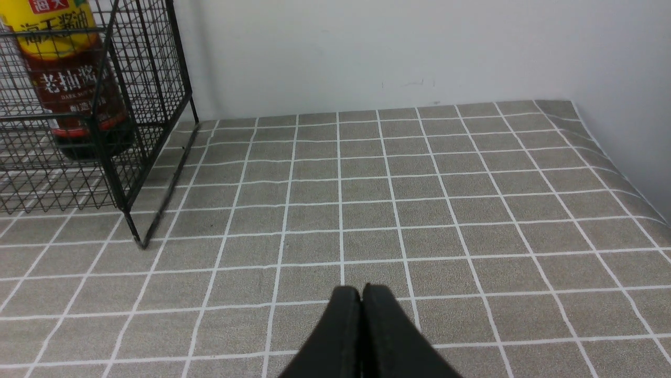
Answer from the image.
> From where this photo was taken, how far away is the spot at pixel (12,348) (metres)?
Roughly 0.313 metres.
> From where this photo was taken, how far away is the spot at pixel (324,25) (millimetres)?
Roughly 532 millimetres.
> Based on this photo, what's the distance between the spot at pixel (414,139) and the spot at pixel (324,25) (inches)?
Roughly 6.4 inches.
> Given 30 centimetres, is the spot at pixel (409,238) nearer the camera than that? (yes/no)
No.
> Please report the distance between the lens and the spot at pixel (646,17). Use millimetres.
Roughly 532 millimetres.
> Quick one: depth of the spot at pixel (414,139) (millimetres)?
Roughly 528 millimetres.
